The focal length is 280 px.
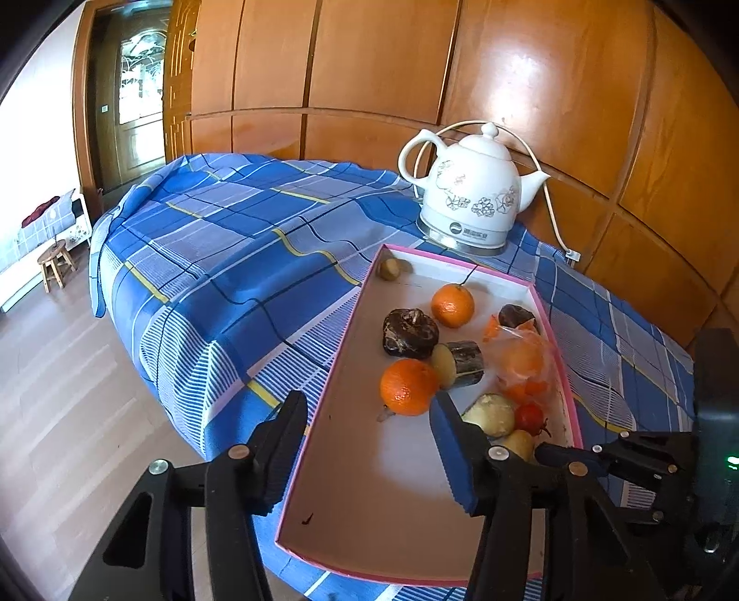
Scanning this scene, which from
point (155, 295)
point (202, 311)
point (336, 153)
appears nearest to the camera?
point (202, 311)

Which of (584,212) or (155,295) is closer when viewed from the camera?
(155,295)

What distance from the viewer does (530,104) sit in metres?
0.347

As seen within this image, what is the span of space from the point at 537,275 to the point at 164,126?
9.334 feet

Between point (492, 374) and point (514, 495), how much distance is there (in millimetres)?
188

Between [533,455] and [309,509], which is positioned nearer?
[309,509]

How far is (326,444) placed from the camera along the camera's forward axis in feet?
0.551

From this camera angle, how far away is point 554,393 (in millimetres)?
203

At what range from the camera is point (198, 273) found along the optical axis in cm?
28.3

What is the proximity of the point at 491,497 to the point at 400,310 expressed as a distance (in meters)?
0.185

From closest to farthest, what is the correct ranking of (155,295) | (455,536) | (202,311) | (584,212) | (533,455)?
(455,536), (533,455), (202,311), (155,295), (584,212)

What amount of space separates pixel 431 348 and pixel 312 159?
0.703m

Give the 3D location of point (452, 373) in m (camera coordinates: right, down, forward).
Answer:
(0.060, 0.036, 0.193)

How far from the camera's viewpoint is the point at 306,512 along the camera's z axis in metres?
0.135

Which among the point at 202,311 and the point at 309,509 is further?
the point at 202,311

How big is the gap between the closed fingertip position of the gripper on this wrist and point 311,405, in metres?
0.075

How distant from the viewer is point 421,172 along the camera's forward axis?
560 millimetres

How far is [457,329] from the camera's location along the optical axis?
266mm

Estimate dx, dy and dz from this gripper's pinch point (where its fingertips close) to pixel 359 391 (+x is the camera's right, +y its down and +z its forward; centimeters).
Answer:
(-0.6, 1.5, 7.3)

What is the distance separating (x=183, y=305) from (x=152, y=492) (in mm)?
217

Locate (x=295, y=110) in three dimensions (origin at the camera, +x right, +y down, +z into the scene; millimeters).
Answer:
(-201, -594, 614)

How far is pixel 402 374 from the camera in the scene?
17.7 cm

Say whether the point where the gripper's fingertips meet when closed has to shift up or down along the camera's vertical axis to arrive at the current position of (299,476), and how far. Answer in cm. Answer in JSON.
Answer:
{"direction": "down", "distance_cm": 4.7}

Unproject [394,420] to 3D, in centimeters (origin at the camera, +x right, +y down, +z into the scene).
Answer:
(1.9, 6.7, 19.0)

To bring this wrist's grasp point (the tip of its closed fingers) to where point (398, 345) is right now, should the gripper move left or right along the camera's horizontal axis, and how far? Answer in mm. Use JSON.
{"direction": "right", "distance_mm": 24}

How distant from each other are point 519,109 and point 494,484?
0.597 m

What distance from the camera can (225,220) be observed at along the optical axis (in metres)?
0.394
